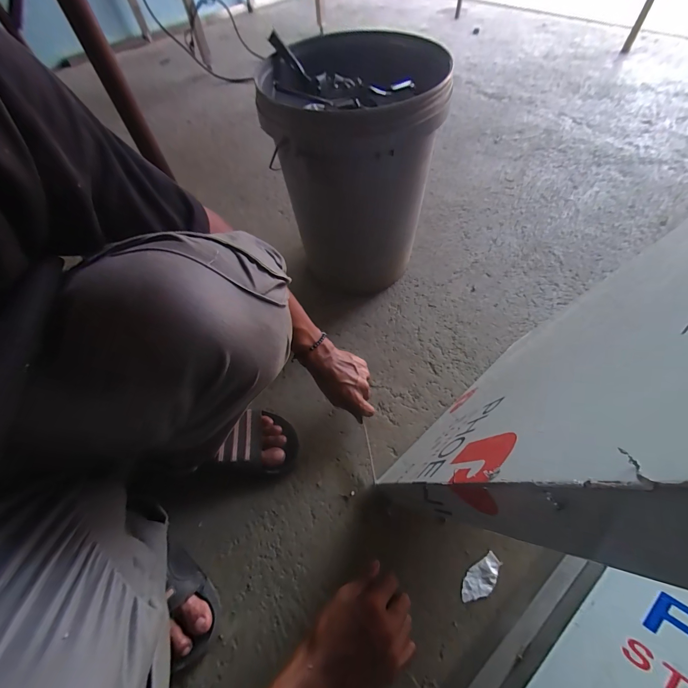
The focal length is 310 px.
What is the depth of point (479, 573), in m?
0.454
